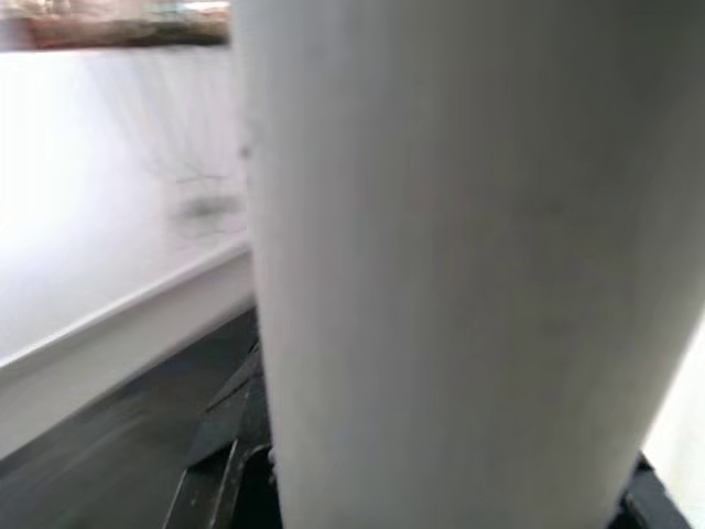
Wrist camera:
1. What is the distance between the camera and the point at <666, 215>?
4.4 cm.
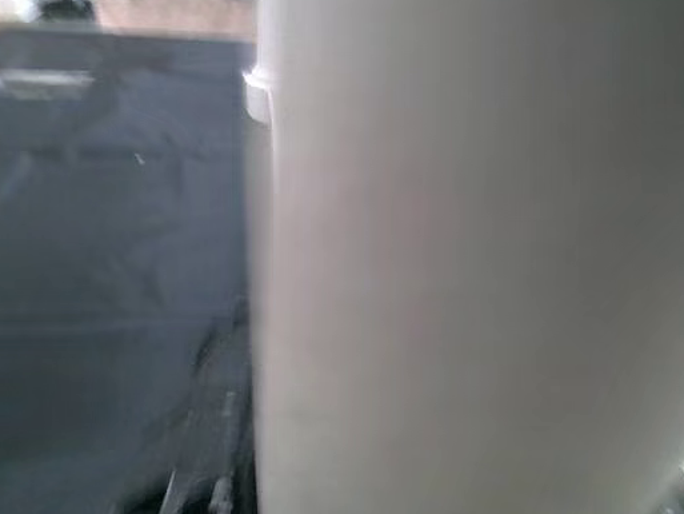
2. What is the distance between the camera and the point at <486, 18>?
3.9 cm.
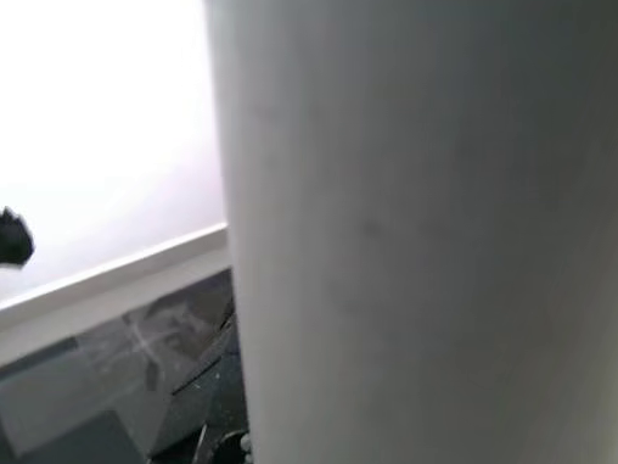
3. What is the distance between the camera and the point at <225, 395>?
6.7 cm.
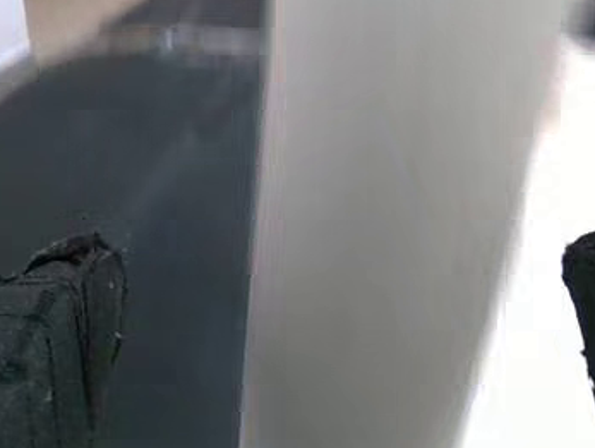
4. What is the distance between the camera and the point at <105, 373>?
9.5 cm.
